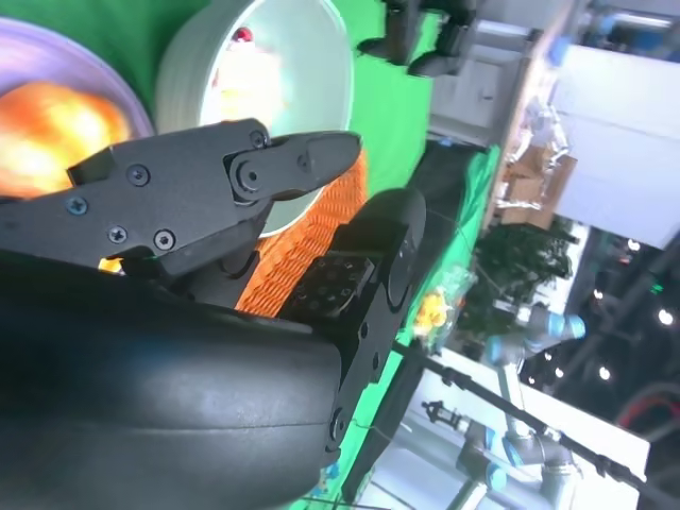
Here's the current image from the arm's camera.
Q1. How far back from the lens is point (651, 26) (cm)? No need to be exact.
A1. approximately 208 centimetres

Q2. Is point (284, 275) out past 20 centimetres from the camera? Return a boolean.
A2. true

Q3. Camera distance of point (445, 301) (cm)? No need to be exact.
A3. approximately 118 centimetres

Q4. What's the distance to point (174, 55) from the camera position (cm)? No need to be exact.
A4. approximately 30 centimetres

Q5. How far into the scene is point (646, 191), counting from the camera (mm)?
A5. approximately 2254 millimetres

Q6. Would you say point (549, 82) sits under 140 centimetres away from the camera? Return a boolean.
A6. false

